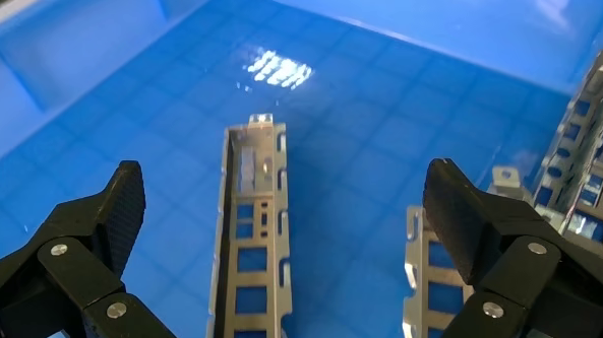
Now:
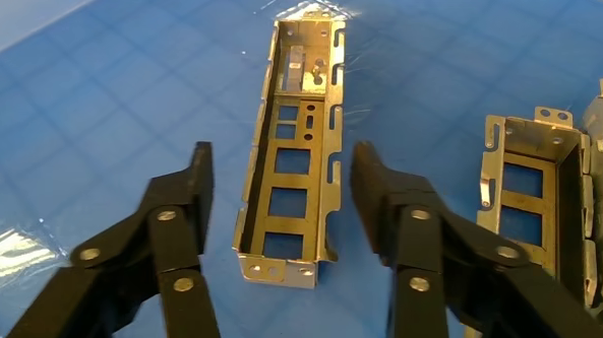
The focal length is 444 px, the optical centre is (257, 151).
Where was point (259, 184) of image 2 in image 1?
[225, 284]
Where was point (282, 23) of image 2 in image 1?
[231, 131]
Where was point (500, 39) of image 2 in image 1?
[421, 118]
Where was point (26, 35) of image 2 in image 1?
[2, 153]
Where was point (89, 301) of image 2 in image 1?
on the gripper
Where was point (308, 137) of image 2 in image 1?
[264, 235]
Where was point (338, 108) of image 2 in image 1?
[284, 213]
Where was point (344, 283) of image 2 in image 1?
out of view
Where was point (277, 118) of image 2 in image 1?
[235, 218]
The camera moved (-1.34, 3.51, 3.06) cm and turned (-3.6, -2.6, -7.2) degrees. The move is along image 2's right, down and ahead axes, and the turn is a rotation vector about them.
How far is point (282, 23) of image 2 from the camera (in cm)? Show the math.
In image 1: (231, 131)
Lens distortion: small
Corrected for the turn = (231, 131) rotated by (3.6, 2.6, 7.2) degrees = (256, 101)
Parallax in y = 101 - 23 = 78 px
Pixels from centre = 101 - 151 = -50 px
Depth = (focal length × move down - pixels from centre × move ahead) / parallax = (444 × 3.51 - (-50) × 3.06) / 78 = (1558.44 - (-153)) / 78 = 1711.44 / 78 = 21.9 cm
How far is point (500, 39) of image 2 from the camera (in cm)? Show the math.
In image 1: (421, 118)
Lens distortion: small
Corrected for the turn = (421, 118) rotated by (3.6, 2.6, 7.2) degrees = (450, 112)
Parallax in y = 112 - 39 = 73 px
Pixels from centre = 112 - 151 = -39 px
Depth = (focal length × move down - pixels from centre × move ahead) / parallax = (444 × 3.51 - (-39) × 3.06) / 73 = (1558.44 - (-119.34)) / 73 = 1677.78 / 73 = 23.0 cm
